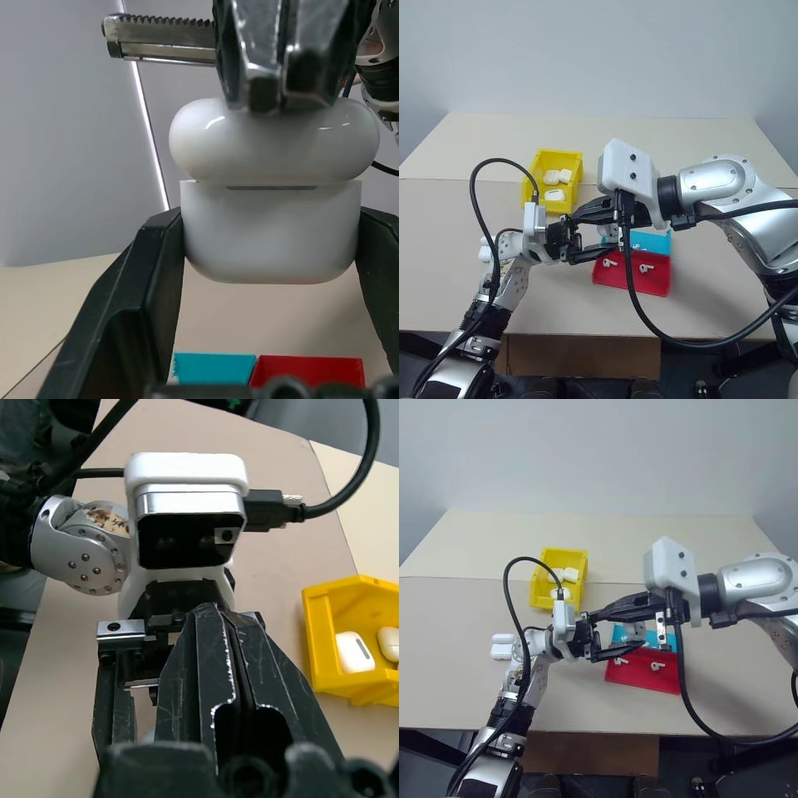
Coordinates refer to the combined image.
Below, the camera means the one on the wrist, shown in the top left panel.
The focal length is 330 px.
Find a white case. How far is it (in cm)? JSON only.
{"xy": [271, 200], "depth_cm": 8.2}
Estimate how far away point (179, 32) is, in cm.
9.6
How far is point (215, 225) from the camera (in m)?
0.085
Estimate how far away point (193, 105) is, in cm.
7.5
